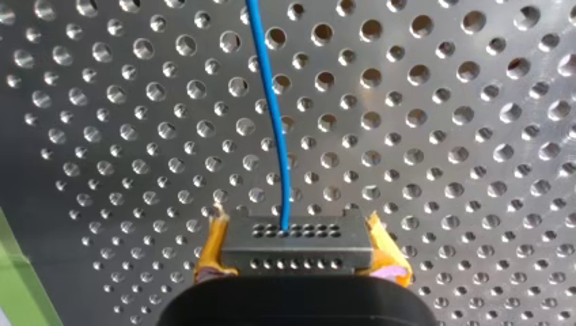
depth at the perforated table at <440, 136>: 19cm
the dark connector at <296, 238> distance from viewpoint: 12cm
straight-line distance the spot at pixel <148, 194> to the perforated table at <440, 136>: 16cm
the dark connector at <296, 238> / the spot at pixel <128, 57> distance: 13cm
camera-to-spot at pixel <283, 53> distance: 18cm
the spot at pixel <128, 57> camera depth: 19cm
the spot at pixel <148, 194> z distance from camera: 23cm
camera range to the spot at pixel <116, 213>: 24cm
